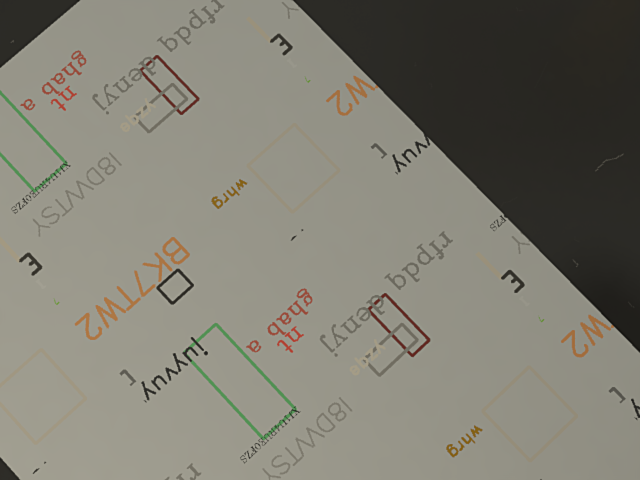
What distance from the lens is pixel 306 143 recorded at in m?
0.653

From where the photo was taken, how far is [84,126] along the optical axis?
0.654 m

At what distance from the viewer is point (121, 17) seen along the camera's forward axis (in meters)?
0.664

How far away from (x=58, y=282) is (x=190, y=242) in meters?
0.054

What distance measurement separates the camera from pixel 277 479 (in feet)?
2.044

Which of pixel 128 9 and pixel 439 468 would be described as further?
pixel 128 9

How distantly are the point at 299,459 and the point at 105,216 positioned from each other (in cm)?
12.4

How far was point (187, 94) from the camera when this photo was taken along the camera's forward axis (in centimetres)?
65.7

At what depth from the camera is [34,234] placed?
2.110ft

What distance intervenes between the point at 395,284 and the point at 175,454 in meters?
0.109

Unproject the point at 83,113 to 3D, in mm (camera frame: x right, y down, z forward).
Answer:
(-96, -51, 655)

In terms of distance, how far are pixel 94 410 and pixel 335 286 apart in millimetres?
106

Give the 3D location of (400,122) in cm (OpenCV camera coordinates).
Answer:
(3.3, -4.8, 65.6)

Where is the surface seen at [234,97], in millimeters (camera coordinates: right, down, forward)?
(-35, -58, 657)

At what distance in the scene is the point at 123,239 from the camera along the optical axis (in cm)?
64.3

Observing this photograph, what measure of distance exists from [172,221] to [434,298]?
10.9 cm

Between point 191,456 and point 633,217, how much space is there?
20.0 cm

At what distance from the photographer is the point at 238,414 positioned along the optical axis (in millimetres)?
628

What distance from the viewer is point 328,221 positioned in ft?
2.120
